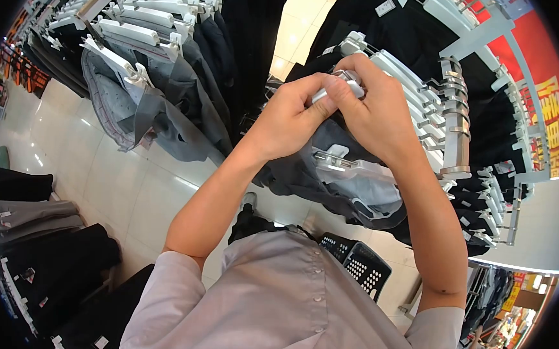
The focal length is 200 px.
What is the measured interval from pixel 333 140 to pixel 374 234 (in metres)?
1.562

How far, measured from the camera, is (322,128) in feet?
0.713

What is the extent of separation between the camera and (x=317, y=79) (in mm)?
189

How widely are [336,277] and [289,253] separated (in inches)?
4.22

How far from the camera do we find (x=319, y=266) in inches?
13.10

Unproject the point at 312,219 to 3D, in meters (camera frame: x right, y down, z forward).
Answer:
(0.244, 0.329, 1.413)

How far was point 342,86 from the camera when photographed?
0.163m

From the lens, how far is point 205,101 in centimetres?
36.0

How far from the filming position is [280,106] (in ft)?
0.609

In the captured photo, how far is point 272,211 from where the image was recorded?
1508mm

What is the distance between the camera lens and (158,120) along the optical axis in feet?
1.136

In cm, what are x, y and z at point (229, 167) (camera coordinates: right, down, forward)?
(-5.5, -0.8, 21.5)

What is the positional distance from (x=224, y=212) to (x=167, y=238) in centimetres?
10.9

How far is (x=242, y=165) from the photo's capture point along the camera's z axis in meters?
0.211

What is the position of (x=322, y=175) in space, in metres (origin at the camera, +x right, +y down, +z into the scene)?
(0.091, 0.002, 0.412)
